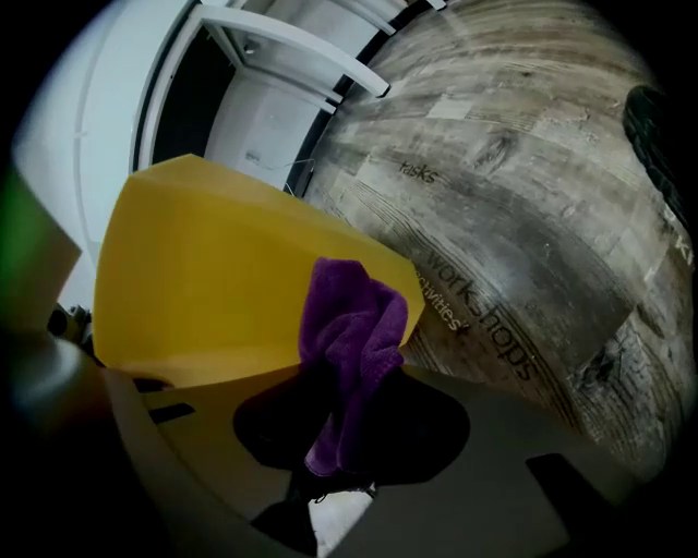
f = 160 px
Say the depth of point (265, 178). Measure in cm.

~101.8 cm.

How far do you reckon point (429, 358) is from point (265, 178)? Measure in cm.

~141.0 cm.

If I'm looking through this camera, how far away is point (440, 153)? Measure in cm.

~21.6 cm.

